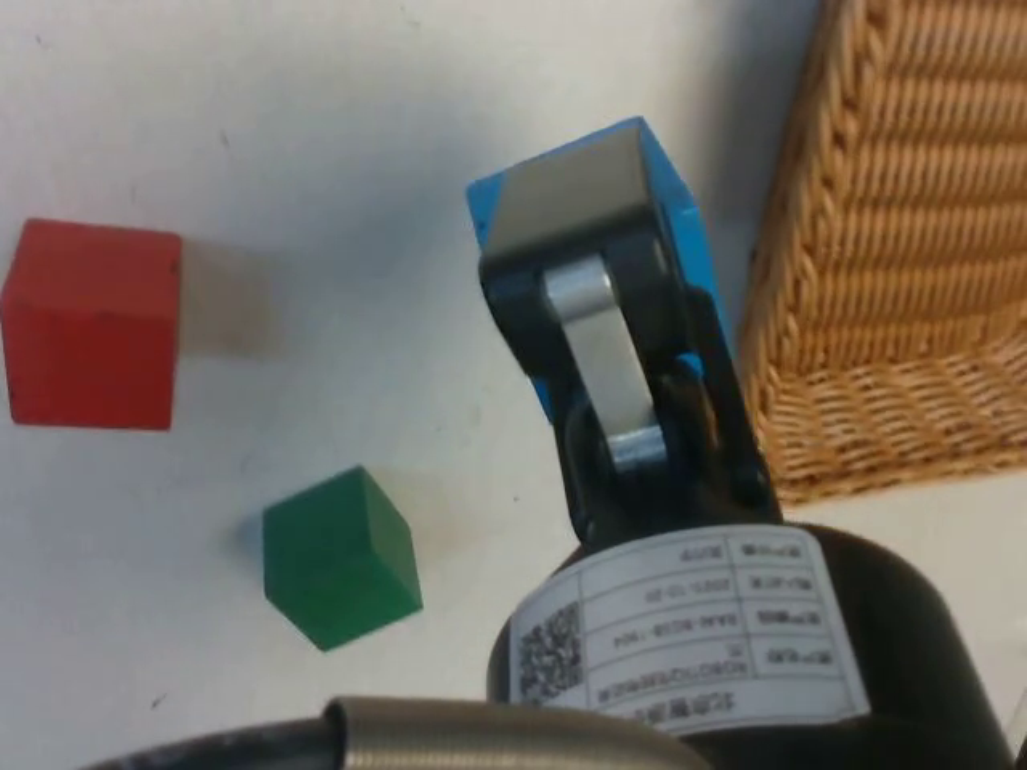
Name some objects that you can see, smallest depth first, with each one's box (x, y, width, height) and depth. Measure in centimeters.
red block: [0, 220, 183, 210]; 30.0 cm
green block: [263, 467, 159, 184]; 39.7 cm
brown wicker basket: [738, 0, 289, 504]; 41.9 cm

